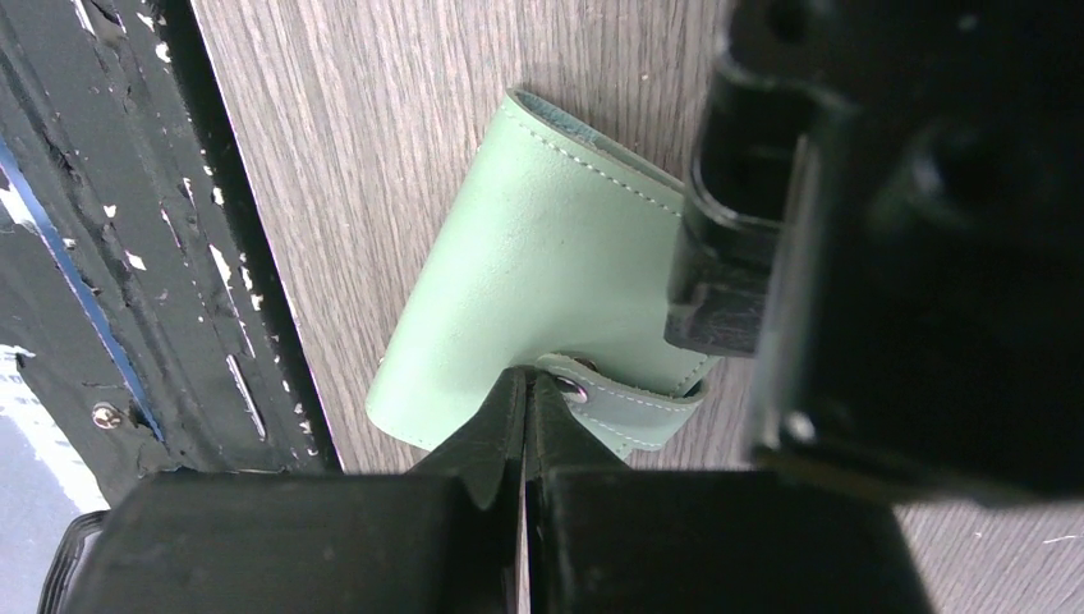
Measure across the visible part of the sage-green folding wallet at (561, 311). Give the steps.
Actual size: about 7.5 cm
Opposite edges: (431, 250), (701, 377)
Size in pixels = sqrt((701 - 431)^2 + (377 - 250)^2) = 298 px
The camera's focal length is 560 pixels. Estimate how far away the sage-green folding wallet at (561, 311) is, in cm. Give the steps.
Depth = focal length * actual size / size in pixels = 560 * 7.5 / 298 = 14.1 cm
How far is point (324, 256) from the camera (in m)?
0.156
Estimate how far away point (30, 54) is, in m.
0.135
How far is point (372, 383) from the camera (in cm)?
16.4
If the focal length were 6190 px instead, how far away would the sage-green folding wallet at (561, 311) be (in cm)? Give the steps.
Depth = focal length * actual size / size in pixels = 6190 * 7.5 / 298 = 155.8 cm
